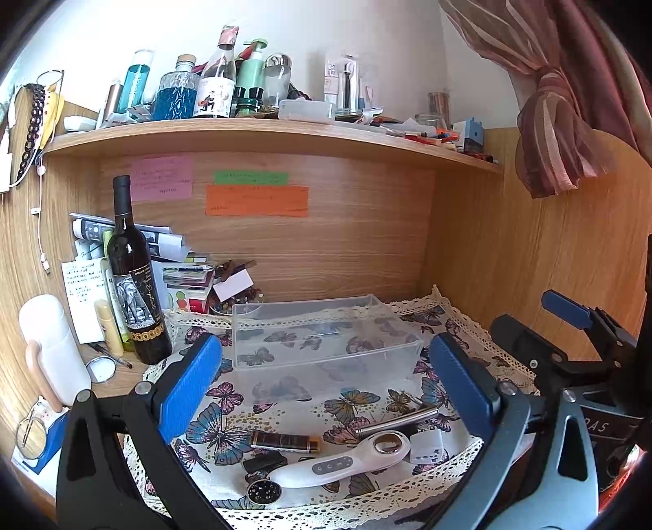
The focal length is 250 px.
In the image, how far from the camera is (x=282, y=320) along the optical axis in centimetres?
45.7

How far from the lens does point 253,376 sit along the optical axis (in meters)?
0.258

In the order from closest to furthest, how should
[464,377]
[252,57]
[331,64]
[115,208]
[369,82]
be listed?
[464,377]
[115,208]
[252,57]
[331,64]
[369,82]

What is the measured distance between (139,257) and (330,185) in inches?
14.97

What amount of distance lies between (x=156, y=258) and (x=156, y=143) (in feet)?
0.615

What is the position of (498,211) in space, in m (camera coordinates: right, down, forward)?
(0.322, -0.097, 0.381)

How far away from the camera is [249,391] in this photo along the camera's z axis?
26.6 centimetres

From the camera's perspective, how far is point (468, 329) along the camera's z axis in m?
0.458

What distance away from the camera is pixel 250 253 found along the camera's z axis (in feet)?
1.634

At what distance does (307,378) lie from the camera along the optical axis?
28.3cm

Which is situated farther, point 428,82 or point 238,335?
point 428,82

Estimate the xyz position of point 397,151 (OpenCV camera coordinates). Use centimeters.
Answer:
(10.2, -16.2, 32.7)

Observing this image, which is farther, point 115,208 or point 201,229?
point 201,229

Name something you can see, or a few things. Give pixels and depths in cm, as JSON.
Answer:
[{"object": "dark wine bottle", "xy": [137, 281], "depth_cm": 27.0}, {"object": "shelf", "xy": [261, 133], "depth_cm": 25.8}]

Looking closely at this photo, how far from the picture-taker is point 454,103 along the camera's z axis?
1.627 ft

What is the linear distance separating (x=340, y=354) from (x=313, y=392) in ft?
0.368

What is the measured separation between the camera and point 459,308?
492 mm

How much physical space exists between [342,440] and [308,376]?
0.091 meters
